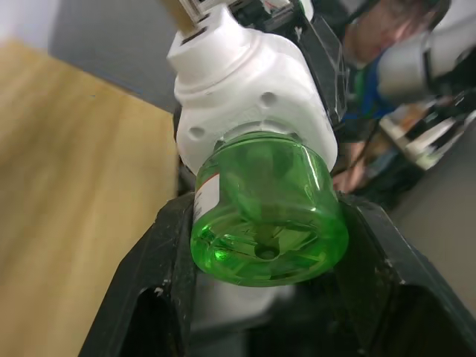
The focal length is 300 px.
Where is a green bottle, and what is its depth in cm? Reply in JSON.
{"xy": [270, 228], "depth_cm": 6.9}
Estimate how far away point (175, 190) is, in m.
0.424
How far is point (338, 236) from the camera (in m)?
0.072
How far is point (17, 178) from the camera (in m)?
0.300
